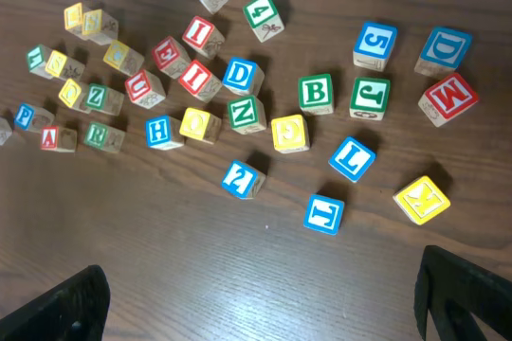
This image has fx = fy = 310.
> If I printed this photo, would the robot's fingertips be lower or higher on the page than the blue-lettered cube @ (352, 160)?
lower
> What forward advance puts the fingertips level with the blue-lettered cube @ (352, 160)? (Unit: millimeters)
178 millimeters
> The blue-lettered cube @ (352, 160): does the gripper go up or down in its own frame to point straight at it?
down
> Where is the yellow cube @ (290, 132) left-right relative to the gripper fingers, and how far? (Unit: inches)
right: 1.3 inches
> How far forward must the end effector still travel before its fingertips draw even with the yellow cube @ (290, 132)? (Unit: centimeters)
20.7 centimeters
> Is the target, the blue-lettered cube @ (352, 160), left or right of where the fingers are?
right
